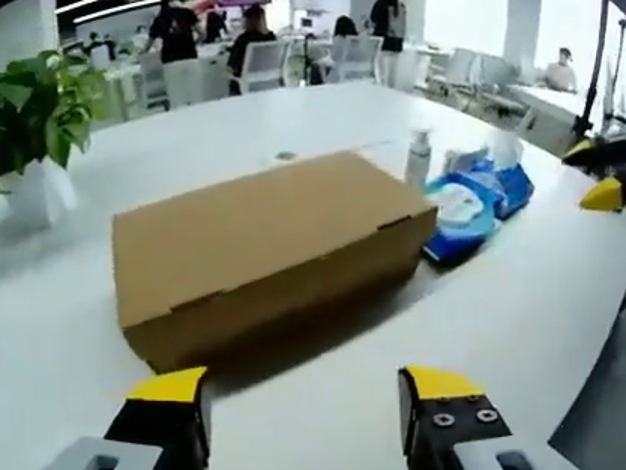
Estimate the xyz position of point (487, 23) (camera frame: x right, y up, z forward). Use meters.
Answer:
(2.852, 3.423, 3.735)

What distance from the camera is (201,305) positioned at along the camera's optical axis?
20.7 cm

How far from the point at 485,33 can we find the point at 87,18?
734.2 cm

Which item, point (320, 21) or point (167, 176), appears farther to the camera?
point (320, 21)

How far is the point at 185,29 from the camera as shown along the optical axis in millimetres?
2153

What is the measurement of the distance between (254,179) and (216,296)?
164 millimetres

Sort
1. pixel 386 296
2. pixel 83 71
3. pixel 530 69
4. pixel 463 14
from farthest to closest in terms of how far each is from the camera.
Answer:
pixel 463 14
pixel 530 69
pixel 83 71
pixel 386 296

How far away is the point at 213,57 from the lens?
102.26 inches

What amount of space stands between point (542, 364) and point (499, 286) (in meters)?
0.12

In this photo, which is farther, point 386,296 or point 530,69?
point 530,69

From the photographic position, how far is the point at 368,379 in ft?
0.83

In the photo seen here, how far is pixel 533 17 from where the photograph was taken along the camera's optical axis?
3.06 metres

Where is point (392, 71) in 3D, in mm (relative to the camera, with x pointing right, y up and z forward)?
(940, 1915, 3300)

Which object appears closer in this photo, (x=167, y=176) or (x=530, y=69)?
(x=167, y=176)

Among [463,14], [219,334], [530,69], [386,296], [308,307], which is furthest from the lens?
[463,14]

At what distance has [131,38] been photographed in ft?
14.87

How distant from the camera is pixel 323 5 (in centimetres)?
323.5

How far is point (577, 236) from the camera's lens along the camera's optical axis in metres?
0.41

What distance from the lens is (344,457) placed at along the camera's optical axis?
0.20m

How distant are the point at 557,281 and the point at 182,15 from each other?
2981 mm

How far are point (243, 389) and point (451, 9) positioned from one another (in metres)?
6.10

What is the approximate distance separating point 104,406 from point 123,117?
127.33 inches

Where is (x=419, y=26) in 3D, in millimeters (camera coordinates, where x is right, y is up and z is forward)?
(2000, 3867, 4744)
